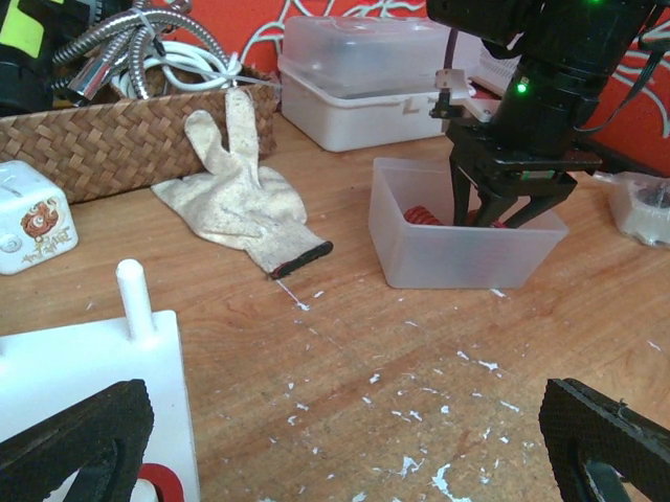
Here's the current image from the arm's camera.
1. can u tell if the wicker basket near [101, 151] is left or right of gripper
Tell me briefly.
Left!
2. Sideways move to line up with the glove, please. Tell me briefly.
About 9.7 cm left.
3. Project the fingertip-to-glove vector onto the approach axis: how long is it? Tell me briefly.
Looks like 28.8 cm.
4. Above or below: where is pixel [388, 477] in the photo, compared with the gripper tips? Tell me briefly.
In the photo, pixel [388, 477] is below the gripper tips.
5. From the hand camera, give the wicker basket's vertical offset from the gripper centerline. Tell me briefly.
Shift 0.3 cm up to line up.
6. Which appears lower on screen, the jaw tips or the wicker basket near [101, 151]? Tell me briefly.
In the shot, the jaw tips appear lower than the wicker basket near [101, 151].
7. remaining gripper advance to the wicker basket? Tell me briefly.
27.9 cm along the approach axis.
